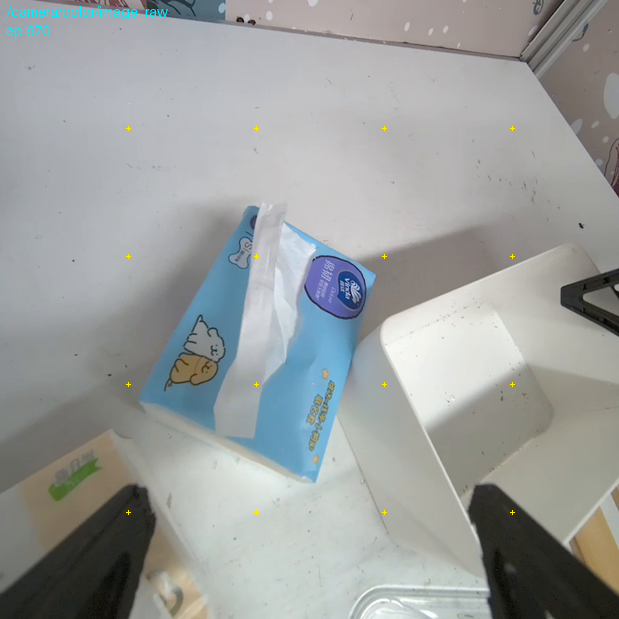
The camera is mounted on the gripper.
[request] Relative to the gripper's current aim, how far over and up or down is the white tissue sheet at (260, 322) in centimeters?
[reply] Move the gripper 2.5 cm to the left and 0.6 cm up.
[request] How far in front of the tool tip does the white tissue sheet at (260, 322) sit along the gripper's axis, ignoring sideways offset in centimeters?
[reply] 8.1 cm along the approach axis.
